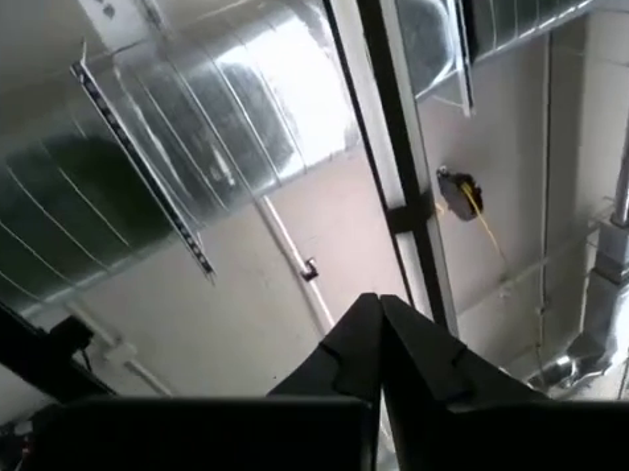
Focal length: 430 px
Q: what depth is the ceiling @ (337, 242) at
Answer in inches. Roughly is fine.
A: About 100 in.
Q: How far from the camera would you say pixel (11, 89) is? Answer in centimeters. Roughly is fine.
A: About 167 cm.
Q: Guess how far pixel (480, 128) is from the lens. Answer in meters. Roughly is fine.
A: About 2.63 m.
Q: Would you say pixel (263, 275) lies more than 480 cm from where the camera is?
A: No.
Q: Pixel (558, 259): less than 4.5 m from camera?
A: Yes.
